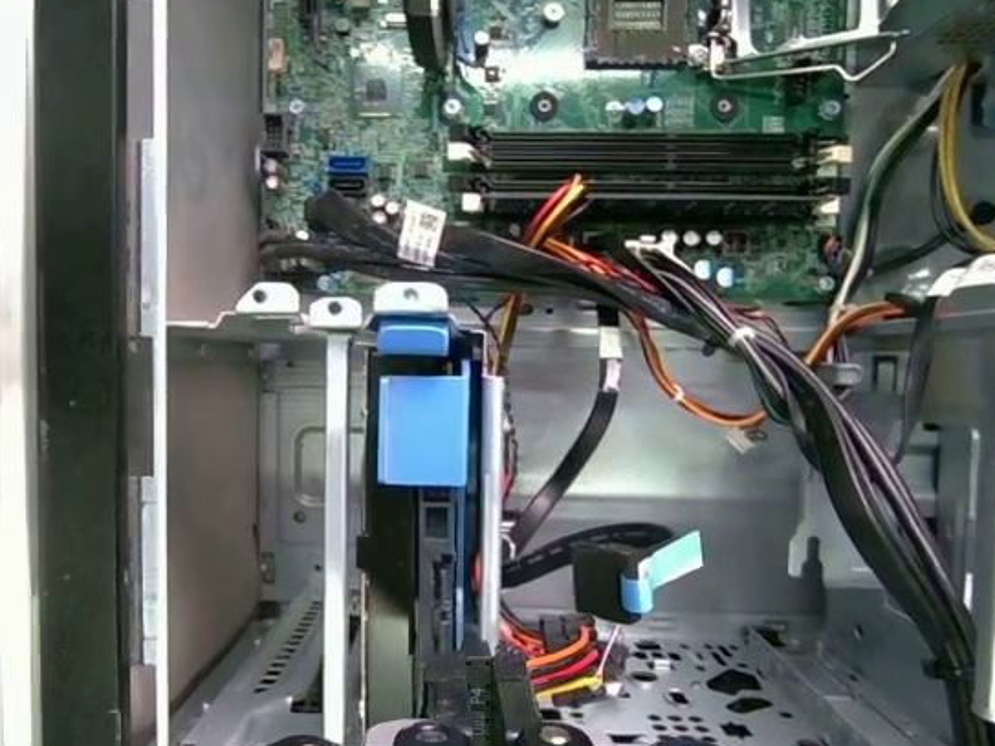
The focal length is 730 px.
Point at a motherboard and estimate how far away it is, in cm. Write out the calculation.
Position in the image: (449, 79)
Edges: (265, 120), (845, 126)
Size in pixels = √((845 - 265)² + (126 - 120)²) = 580 px
Physical size ≈ 24.1 cm
Depth = focal length × physical size / size in pixels = 730 × 24.1 / 580 = 30.3 cm
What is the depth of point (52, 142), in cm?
15.7
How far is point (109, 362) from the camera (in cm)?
15.9
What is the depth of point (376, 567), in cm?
17.9
